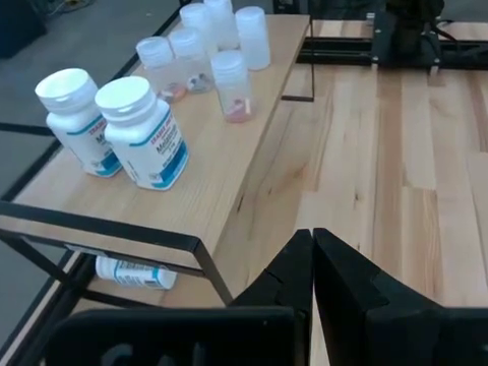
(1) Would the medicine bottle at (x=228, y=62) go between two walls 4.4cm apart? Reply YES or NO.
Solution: YES.
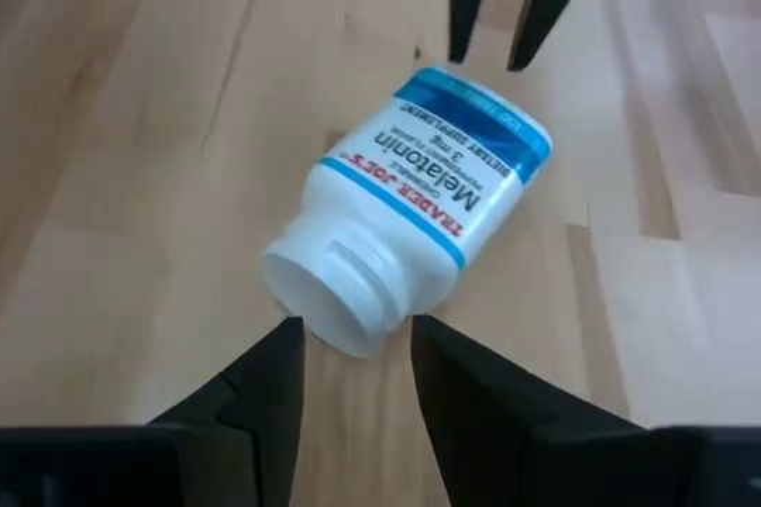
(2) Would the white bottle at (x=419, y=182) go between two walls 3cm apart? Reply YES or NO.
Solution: NO.
